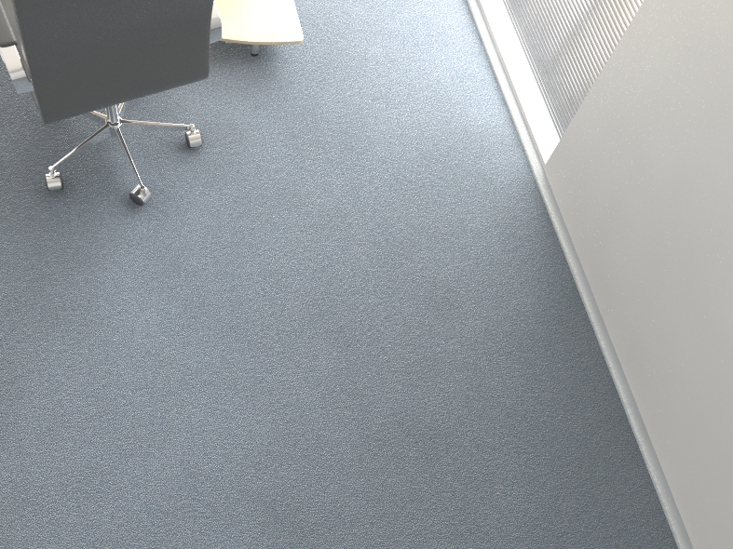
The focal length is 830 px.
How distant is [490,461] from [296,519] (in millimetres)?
623

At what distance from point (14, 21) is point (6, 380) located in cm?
104

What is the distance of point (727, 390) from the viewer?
2.24 metres

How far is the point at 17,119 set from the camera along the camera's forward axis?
9.31 ft

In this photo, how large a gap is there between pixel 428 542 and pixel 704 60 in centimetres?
151

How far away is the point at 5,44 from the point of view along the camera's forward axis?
2.09m

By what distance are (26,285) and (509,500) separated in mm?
1630

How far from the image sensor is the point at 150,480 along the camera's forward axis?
2.34 m

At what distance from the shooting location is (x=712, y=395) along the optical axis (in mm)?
2301

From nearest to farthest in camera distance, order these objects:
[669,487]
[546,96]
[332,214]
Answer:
[669,487] → [332,214] → [546,96]

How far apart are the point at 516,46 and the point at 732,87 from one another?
134 centimetres

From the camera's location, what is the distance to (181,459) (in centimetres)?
238

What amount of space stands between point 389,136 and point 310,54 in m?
0.47

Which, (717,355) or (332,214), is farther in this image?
(332,214)

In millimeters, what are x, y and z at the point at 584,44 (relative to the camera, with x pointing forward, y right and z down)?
(2826, 732, -774)

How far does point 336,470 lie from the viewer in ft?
8.01

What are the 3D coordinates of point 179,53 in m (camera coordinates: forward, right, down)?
(2.27, -0.51, -0.61)

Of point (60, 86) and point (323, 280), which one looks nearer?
point (60, 86)

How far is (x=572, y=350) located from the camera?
2.76 meters

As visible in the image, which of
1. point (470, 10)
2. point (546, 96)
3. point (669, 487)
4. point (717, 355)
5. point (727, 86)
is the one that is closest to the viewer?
point (727, 86)

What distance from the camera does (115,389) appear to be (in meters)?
2.45

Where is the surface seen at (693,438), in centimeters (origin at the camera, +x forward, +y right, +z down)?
(241, 95, 48)

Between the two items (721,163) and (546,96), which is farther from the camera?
(546,96)
